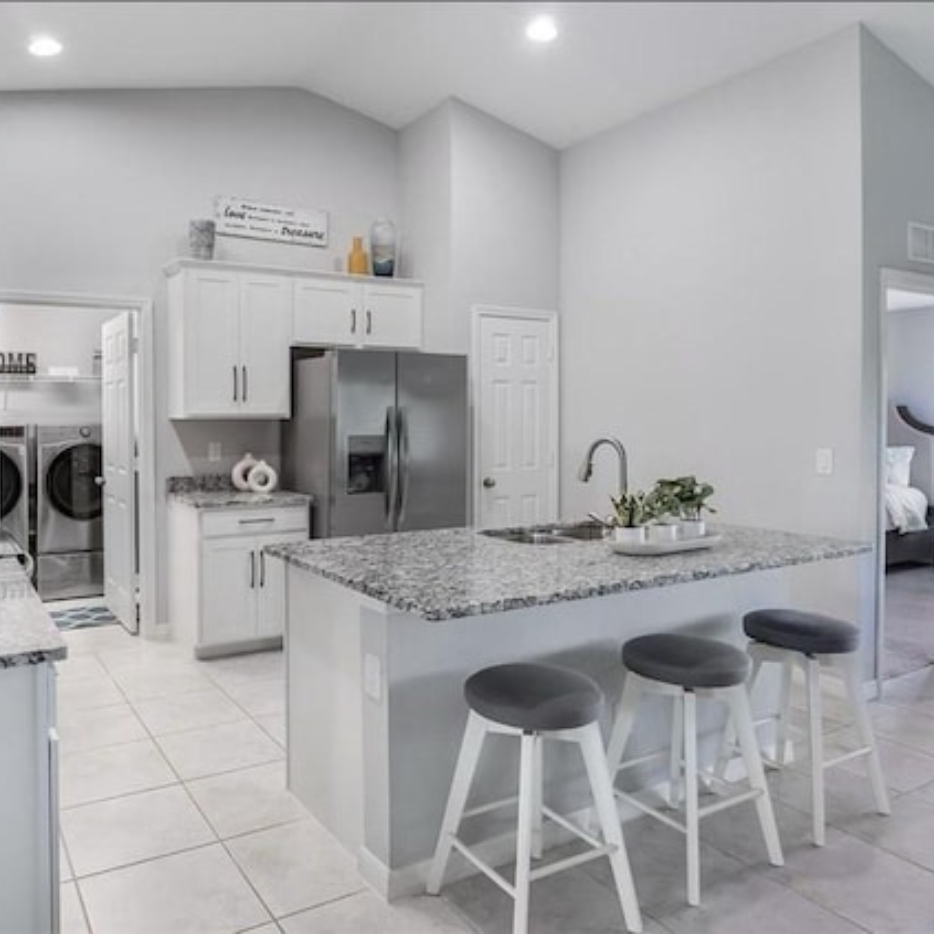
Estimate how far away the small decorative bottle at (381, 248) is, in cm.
492.2
